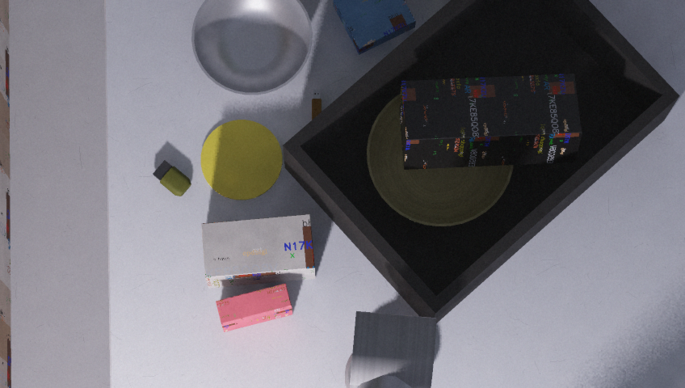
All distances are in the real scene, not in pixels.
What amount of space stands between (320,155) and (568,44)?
1.086ft

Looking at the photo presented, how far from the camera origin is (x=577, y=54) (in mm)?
2630

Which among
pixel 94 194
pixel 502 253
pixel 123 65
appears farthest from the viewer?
pixel 94 194

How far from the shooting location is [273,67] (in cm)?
262.3

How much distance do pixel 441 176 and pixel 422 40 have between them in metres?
0.177

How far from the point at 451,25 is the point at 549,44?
0.460 ft

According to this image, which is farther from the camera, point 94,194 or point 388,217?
point 94,194

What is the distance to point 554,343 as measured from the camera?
256.1 cm

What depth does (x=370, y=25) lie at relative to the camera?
8.567ft

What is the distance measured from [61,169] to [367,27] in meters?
0.908

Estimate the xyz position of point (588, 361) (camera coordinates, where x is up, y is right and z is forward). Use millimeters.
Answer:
(-197, 290, 2557)

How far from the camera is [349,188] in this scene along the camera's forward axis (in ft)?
8.512

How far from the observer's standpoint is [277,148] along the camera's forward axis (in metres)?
2.603

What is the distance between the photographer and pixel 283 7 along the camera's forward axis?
2.621 m

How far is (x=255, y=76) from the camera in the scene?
2.620 meters

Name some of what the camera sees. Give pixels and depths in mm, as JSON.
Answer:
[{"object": "bowl", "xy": [251, 43], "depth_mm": 2629}]

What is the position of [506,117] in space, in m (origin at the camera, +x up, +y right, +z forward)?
(0.087, 0.186, 2.476)

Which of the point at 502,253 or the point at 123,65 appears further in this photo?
the point at 123,65
